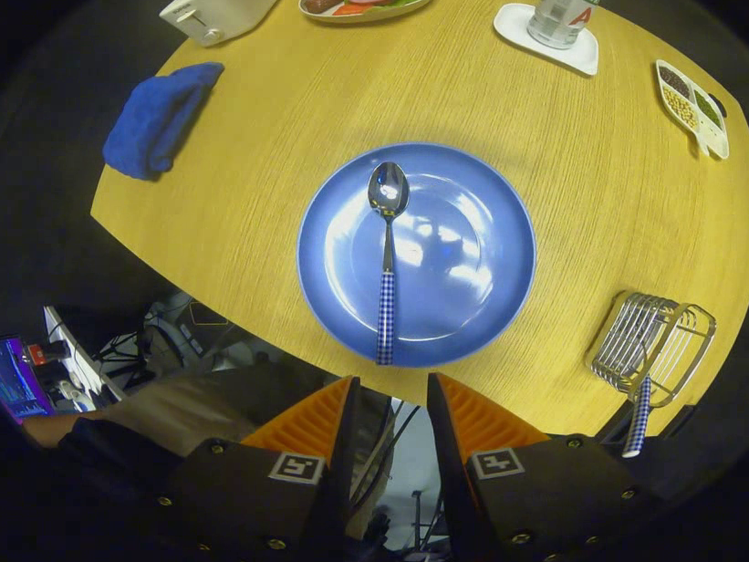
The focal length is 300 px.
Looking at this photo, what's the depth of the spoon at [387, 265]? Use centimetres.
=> 25.1 centimetres.
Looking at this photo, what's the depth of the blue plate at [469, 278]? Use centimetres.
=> 25.3 centimetres.
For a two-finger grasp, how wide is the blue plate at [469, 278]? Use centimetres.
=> 19.9 centimetres.
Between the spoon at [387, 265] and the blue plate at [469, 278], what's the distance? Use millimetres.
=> 72 millimetres.
